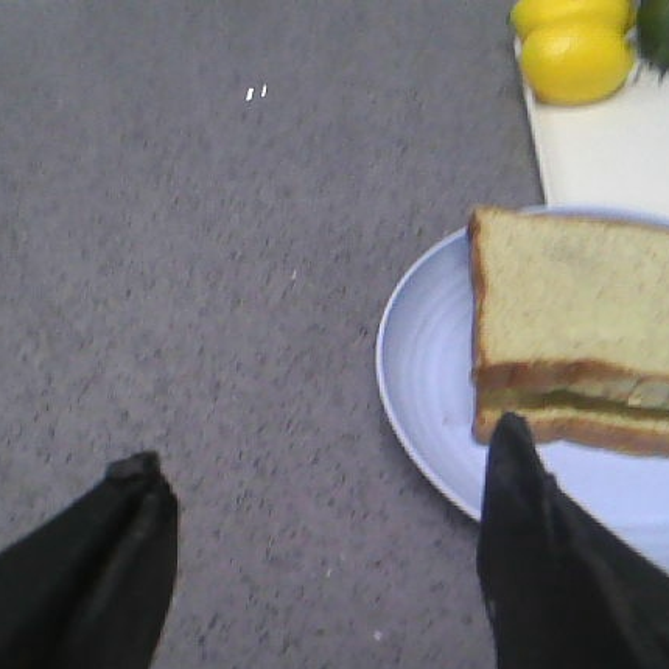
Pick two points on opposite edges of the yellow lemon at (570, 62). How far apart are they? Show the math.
Physical size ≈ 7.5 cm
Edge pixels: (520, 62), (632, 62)
Size in the image = 632 − 520 = 112 px
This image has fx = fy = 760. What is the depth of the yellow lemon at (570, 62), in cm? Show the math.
Depth = focal length × physical size ÷ size in the image = 760 × 7.5 ÷ 112 = 50.9 cm
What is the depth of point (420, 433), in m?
0.36
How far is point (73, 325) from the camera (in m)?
0.44
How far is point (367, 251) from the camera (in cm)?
46.7
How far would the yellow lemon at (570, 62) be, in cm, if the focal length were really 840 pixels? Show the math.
Depth = focal length × physical size ÷ size in the image = 840 × 7.5 ÷ 112 = 56.2 cm
